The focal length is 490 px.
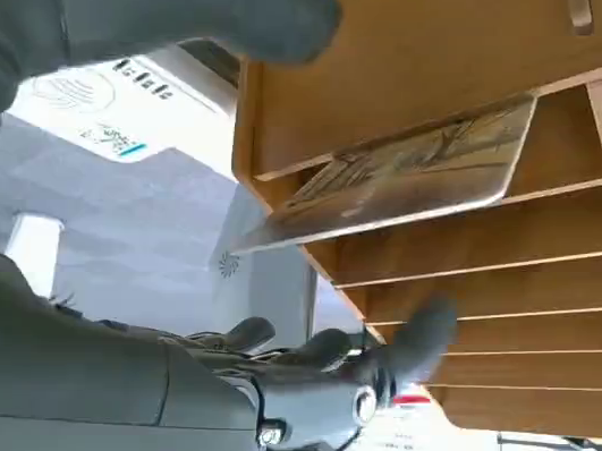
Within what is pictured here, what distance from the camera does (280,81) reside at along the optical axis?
0.513ft

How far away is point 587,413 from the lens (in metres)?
0.184

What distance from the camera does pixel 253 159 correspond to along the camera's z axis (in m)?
0.156

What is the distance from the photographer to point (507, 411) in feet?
0.677

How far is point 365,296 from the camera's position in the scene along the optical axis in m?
0.201
